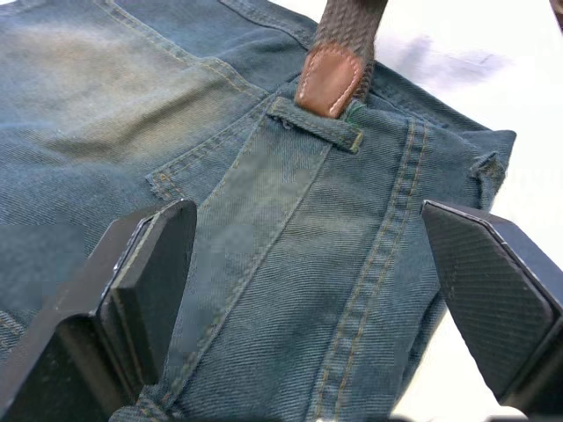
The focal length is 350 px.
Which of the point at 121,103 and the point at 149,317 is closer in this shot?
the point at 149,317

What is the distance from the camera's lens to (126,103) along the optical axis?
21.3 centimetres

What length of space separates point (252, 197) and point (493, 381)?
0.461ft

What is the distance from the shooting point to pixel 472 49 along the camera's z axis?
0.327m

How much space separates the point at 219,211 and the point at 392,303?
0.319ft

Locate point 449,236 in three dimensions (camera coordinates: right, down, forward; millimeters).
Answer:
(43, 7, 87)

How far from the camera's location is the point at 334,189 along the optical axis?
192mm

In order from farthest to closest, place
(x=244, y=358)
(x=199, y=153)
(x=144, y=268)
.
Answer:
(x=199, y=153)
(x=244, y=358)
(x=144, y=268)

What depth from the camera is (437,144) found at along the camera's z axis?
7.88 inches

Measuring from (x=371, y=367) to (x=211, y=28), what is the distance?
24.4cm

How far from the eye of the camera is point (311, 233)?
0.180 meters

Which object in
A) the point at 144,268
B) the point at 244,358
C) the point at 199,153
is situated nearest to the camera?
the point at 144,268

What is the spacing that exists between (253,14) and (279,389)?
9.84 inches

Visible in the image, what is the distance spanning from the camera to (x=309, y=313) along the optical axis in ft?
0.520

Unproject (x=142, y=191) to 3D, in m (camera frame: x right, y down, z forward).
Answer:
(-0.074, -0.010, 0.183)

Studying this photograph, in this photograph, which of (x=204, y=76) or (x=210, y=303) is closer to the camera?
(x=210, y=303)

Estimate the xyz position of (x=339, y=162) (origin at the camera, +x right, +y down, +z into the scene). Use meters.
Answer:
(0.034, -0.027, 0.199)

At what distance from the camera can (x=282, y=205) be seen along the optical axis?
0.617 feet

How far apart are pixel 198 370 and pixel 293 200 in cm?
9.5

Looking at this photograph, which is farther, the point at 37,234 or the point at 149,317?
the point at 37,234

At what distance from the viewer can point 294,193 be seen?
0.191 metres

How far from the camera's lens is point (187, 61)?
231 millimetres

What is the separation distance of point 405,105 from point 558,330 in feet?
0.690
